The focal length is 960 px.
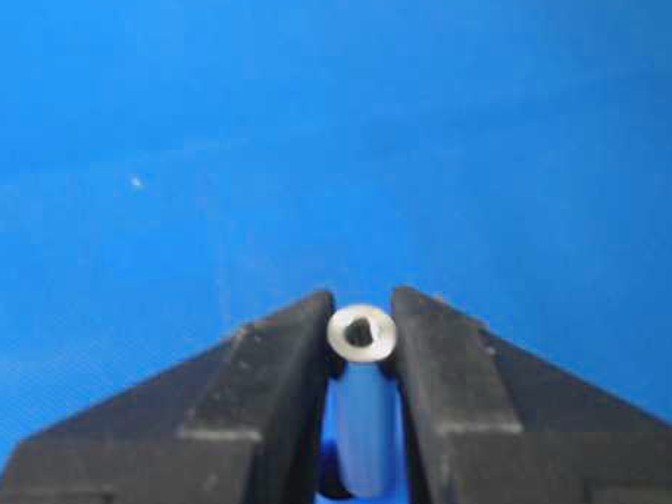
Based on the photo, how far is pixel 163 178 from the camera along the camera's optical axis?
0.272m

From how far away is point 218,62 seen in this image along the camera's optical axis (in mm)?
289

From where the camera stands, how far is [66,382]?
24.4 centimetres

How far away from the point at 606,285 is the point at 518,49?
0.261 ft

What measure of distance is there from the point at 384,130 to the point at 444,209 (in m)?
0.031

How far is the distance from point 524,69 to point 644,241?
6.4 cm

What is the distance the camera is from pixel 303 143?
0.274m

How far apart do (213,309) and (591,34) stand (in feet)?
0.457

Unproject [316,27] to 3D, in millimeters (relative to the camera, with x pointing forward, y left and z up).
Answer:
(292, 6, 68)

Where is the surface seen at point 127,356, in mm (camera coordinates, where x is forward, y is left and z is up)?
(243, 53, -26)

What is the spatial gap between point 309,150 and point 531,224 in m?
0.066

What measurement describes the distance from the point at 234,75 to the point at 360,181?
53mm

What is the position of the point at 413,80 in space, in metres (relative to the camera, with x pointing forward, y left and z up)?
(0.281, -0.023, 0.050)

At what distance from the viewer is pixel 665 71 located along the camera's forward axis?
278mm

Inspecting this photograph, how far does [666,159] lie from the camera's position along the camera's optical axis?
0.869ft

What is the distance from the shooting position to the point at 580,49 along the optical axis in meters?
0.283

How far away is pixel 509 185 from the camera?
264 millimetres

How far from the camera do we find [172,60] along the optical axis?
0.955 feet
